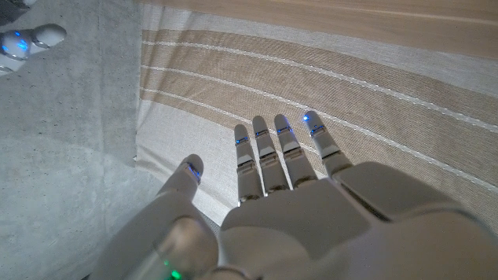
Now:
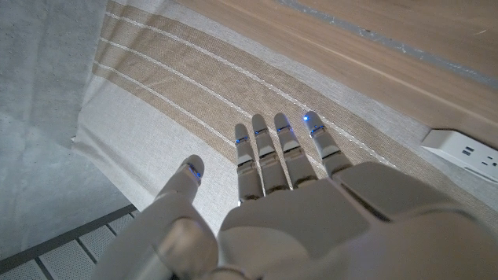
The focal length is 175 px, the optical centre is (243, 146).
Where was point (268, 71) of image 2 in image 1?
[305, 53]
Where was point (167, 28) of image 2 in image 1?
[198, 40]
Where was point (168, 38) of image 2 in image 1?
[200, 48]
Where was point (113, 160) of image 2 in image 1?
[171, 170]
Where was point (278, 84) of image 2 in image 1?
[319, 63]
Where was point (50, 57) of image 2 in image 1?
[109, 94]
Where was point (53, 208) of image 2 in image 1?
[130, 219]
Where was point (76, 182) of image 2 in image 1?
[142, 194]
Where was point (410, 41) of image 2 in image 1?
out of view
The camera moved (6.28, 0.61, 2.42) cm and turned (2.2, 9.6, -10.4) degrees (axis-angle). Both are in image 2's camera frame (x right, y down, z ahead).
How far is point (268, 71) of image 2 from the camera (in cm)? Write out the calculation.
In image 1: (305, 53)
Lens distortion: small, but non-square pixels can throw off triangulation
Depth ≈ 54.7 cm
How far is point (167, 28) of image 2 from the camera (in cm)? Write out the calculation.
In image 1: (198, 40)
Lens distortion: small, but non-square pixels can throw off triangulation
Depth ≈ 67.9 cm
